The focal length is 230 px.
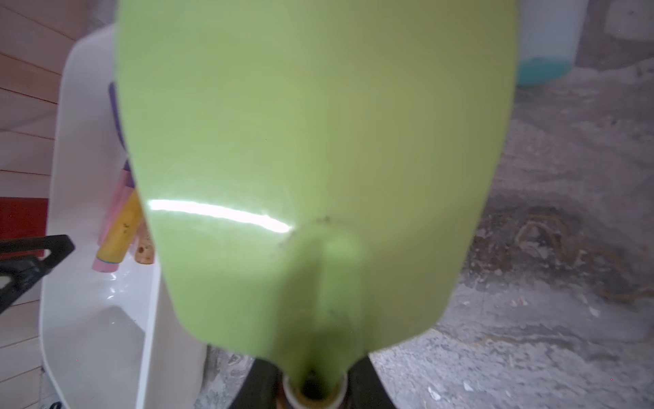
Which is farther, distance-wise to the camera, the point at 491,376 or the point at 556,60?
the point at 491,376

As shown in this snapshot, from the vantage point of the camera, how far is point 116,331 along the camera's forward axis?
12.05 inches

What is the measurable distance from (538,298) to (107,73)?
0.449m

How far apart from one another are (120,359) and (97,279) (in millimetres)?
106

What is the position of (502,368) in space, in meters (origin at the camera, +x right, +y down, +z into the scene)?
(0.102, 0.083, 0.122)

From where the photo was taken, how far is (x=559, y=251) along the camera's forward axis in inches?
4.43

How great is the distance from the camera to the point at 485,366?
126 millimetres

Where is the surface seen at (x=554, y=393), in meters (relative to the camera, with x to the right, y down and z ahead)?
(0.119, 0.088, 0.113)

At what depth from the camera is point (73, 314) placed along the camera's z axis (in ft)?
0.971

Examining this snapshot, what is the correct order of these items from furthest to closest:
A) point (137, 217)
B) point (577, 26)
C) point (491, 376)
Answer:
point (137, 217)
point (491, 376)
point (577, 26)

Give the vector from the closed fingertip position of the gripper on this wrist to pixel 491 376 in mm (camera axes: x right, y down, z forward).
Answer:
(97, 39, 30)

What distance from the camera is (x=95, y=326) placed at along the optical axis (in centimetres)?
30.8

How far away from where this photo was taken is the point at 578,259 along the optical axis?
0.359 ft

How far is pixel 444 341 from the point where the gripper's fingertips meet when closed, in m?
0.091

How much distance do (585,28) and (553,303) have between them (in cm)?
12.5

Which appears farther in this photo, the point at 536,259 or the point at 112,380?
the point at 112,380

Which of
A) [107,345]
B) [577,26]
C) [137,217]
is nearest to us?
[577,26]

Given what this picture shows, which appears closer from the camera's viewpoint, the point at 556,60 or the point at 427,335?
the point at 556,60

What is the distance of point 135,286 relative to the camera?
0.309m

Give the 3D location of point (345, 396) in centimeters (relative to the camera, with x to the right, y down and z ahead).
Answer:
(0.9, 4.9, 6.2)

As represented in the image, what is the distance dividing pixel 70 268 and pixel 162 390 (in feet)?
0.759

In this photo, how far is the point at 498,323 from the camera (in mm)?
124

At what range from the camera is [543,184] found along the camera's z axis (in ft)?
0.380

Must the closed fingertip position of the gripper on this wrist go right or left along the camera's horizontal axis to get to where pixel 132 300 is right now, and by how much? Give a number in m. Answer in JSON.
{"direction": "left", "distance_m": 0.247}

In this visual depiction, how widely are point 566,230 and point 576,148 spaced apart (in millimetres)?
37

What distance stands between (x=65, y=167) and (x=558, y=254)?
0.451m

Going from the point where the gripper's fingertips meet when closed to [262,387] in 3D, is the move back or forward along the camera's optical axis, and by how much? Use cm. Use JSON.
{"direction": "back", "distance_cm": 3.1}
